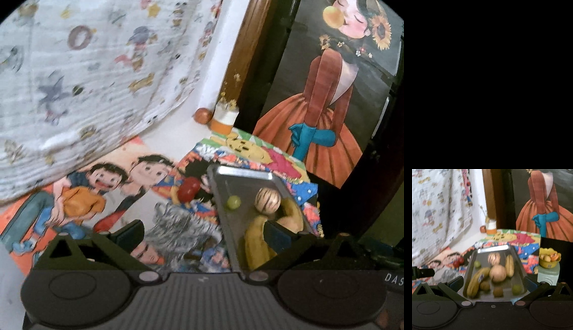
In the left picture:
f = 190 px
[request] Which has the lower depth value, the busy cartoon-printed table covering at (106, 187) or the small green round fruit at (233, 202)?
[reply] The busy cartoon-printed table covering
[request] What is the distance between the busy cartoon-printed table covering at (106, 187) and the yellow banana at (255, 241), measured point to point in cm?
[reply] Around 26.0 centimeters
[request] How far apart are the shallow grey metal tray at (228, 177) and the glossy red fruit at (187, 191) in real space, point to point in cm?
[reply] Around 14.9 centimeters
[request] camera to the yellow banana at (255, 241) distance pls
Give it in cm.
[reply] Around 25.9 centimeters
